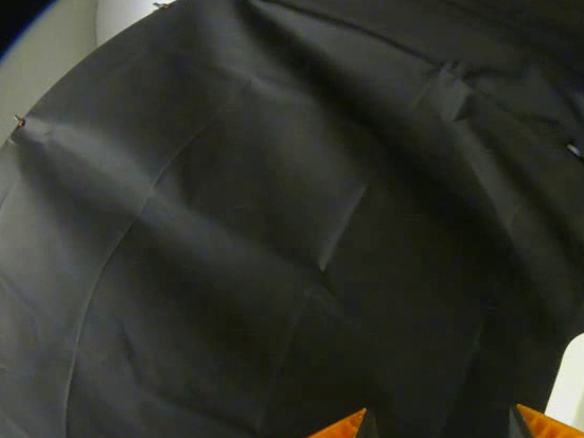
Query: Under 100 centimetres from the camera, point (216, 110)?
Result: yes
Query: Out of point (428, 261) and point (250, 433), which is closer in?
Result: point (250, 433)
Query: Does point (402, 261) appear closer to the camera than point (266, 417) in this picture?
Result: no
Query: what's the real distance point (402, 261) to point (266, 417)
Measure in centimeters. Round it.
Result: 47 centimetres
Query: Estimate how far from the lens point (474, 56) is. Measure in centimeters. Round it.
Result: 74 centimetres
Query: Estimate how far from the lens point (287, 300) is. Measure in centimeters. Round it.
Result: 66 centimetres
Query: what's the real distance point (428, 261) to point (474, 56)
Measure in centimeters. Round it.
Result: 63 centimetres
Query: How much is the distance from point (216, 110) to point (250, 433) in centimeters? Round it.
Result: 79 centimetres
